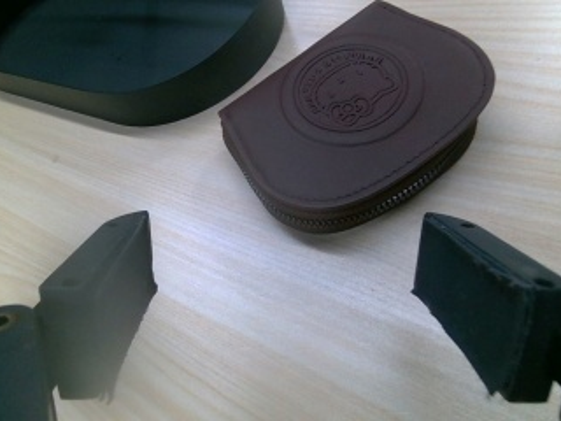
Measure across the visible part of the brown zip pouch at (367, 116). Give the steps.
True size ≈ 10.9 cm
Endpoints: (258, 194), (472, 43)
Size in pixels = sqrt((472 - 258)^2 + (194 - 43)^2) = 262 px
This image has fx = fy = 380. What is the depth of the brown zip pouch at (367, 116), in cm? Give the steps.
Distance = focal length * true size / size in pixels = 380 * 10.9 / 262 = 15.8 cm
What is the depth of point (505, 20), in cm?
19.3
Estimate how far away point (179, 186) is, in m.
0.204
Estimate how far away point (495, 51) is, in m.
0.185
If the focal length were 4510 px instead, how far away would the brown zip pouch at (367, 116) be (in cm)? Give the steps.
Distance = focal length * true size / size in pixels = 4510 * 10.9 / 262 = 187.6 cm
